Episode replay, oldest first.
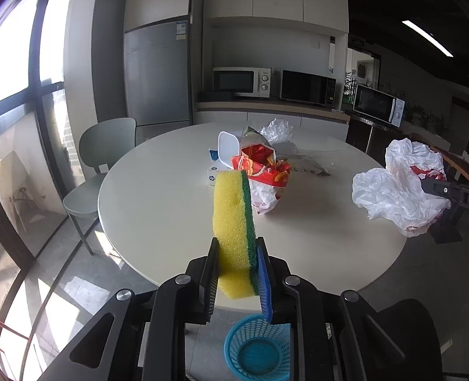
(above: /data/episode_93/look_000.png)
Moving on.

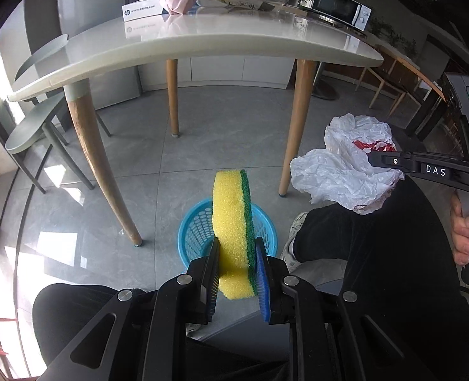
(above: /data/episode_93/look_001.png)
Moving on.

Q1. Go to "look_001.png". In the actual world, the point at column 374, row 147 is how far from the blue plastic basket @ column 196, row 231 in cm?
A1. Roughly 54cm.

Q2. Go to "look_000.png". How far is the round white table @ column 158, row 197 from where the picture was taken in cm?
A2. That's 32cm.

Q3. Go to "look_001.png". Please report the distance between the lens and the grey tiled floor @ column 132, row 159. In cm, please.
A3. Close to 93cm.

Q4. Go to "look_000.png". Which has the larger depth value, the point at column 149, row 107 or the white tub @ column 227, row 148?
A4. The point at column 149, row 107 is further.

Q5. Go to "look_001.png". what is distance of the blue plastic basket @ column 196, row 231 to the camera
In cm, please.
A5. Around 60cm.

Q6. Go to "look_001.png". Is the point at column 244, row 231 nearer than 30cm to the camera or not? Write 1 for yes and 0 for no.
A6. 1

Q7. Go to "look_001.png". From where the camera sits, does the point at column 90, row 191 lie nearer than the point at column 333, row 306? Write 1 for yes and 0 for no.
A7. 0

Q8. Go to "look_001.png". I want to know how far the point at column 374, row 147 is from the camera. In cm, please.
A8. 18cm, roughly.

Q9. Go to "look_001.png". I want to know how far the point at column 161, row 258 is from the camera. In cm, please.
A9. Looks like 68cm.

